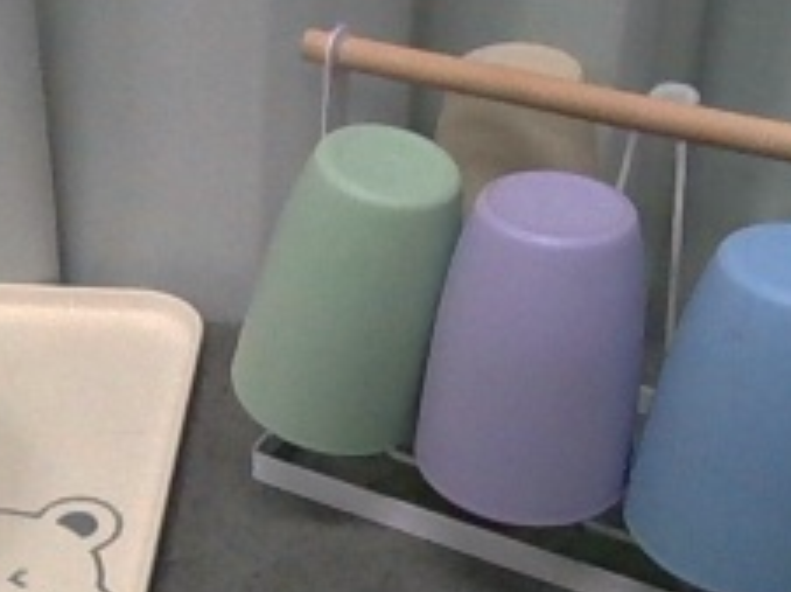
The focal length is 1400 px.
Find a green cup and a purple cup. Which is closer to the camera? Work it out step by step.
Green cup: at (330, 362), depth ~ 50.4 cm
Purple cup: at (540, 327), depth ~ 45.1 cm
Comparison: 45.1 < 50.4
Answer: purple cup
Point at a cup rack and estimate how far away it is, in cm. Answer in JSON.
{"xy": [586, 558], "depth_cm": 52.5}
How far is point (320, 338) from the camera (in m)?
0.501
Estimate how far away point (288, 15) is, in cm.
61.8
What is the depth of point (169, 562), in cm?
55.3
